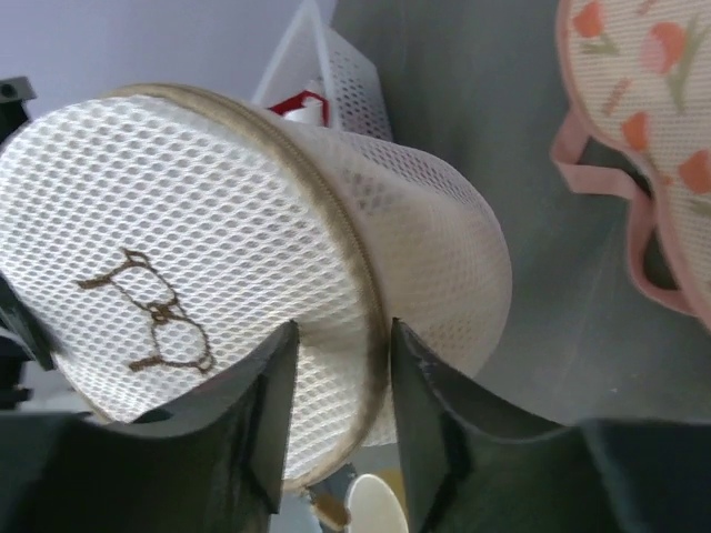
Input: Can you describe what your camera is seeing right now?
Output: My gripper's dark fingers are in front of a white mesh bag with a tan rim and brown embroidery, with a floral item with a pink strap to the right on a grey surface.
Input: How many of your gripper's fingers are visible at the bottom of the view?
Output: Two gripper fingers are visible.
Input: Pixel (x=409, y=375) and the bag at (x=222, y=255): which of them is farther from the lens?
Output: the bag at (x=222, y=255)
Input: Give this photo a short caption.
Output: Gripper at a white mesh bag
